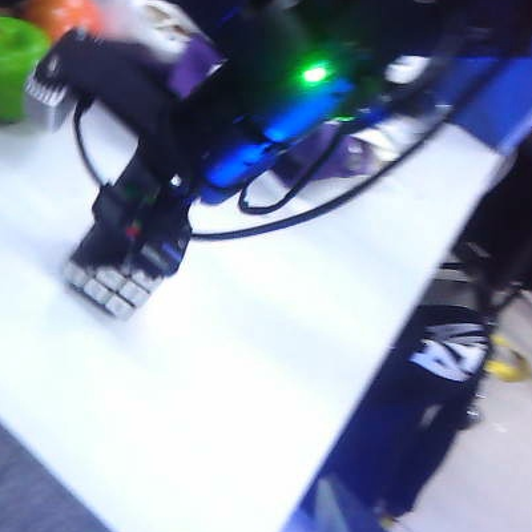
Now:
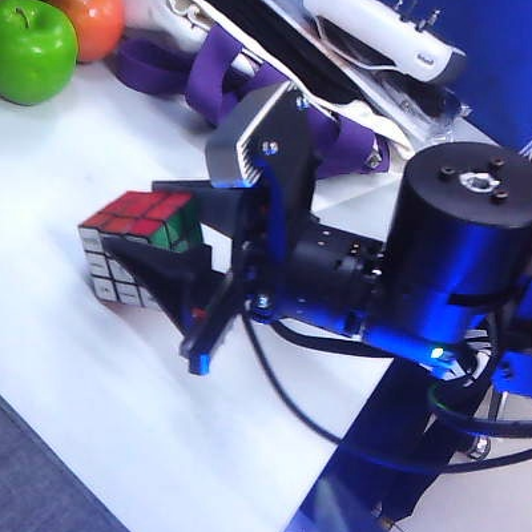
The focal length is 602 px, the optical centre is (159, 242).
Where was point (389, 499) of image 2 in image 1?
[390, 496]
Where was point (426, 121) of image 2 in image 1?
[406, 123]
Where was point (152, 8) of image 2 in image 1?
[130, 22]
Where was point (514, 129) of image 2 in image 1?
[491, 125]
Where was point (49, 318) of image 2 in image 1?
[39, 333]
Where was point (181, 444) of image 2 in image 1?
[174, 453]
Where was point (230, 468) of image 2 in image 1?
[223, 474]
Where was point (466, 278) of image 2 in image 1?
moved
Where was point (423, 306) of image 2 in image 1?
moved
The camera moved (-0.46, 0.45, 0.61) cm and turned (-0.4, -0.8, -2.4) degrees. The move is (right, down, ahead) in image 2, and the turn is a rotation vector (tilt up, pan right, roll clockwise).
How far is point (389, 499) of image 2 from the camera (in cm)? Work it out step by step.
Same point in image 1: (390, 496)
Lens distortion: small
Corrected for the turn = (390, 496) rotated by (0.4, 0.8, 2.4) degrees = (388, 502)
Parallax in y = 502 - 499 = 3 px, too small to triangulate
Depth by eye ~ 114.8 cm
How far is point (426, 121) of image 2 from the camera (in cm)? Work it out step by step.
Same point in image 1: (406, 123)
Lens distortion: small
Corrected for the turn = (406, 123) rotated by (0.4, 0.8, 2.4) degrees = (421, 129)
Parallax in y = 129 - 121 = 8 px, too small to triangulate
Depth by eye ~ 64.3 cm
